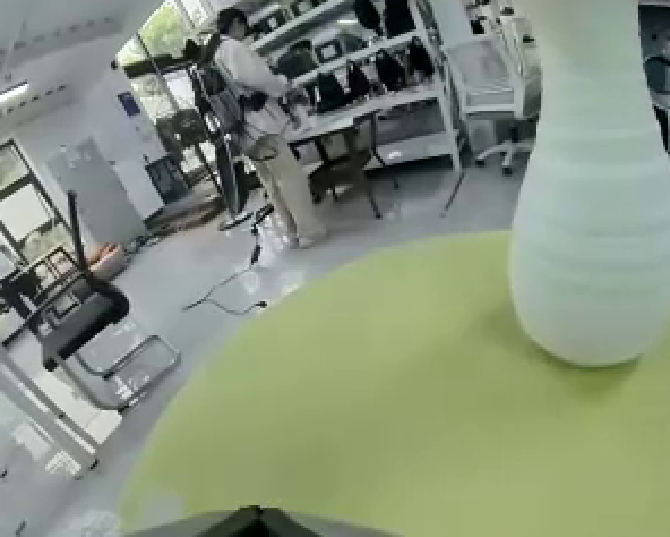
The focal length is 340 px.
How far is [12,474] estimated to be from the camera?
107.3cm

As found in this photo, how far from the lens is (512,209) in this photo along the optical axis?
1.827m

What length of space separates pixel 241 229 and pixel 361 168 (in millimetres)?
1420

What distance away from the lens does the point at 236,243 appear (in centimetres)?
282.5

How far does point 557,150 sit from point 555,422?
0.438ft

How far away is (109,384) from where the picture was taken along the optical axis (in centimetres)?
154.5

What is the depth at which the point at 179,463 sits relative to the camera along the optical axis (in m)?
0.203

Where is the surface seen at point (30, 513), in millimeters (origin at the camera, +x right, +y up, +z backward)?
(-1276, -1001, -839)

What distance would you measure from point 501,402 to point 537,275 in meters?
0.073

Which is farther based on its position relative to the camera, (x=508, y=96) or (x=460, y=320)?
(x=508, y=96)

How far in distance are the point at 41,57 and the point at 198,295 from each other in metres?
3.275

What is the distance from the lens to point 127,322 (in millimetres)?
2228

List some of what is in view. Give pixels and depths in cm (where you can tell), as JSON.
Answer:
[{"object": "table", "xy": [487, 436], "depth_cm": 16.8}, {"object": "vase", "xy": [598, 209]}]

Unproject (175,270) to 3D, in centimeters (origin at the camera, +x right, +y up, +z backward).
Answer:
(-139.8, 1.8, -282.8)

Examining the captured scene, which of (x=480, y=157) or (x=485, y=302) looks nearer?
(x=485, y=302)

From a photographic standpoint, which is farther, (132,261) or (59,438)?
(132,261)

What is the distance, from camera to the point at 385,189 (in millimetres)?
2684

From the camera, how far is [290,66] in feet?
8.766
